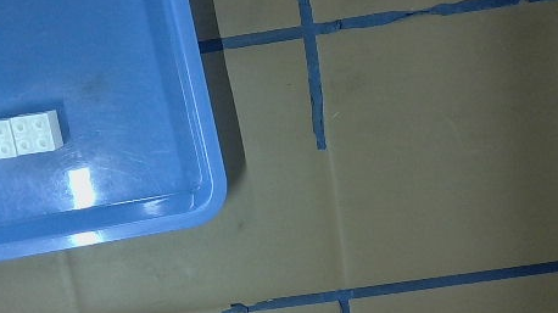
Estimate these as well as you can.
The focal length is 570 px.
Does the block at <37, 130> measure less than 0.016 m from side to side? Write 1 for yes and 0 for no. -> 0
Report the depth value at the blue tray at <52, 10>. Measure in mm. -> 473
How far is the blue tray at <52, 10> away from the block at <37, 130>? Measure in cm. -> 10.2
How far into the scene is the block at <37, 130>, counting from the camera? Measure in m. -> 0.473
